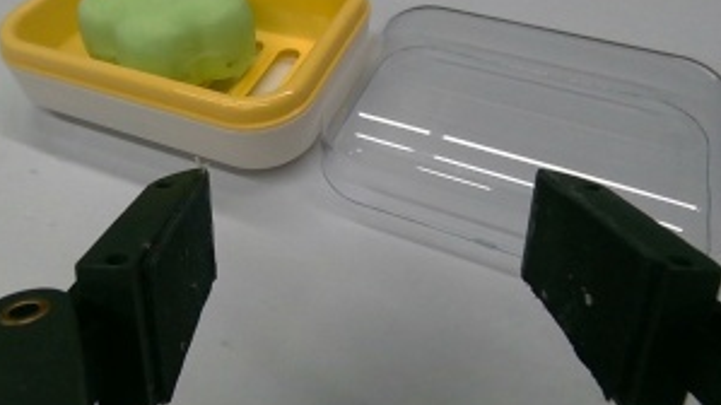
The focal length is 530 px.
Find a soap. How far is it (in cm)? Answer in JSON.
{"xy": [172, 15], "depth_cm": 18.2}
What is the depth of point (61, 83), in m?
0.19
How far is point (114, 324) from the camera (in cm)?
6.9
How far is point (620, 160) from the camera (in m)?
0.19
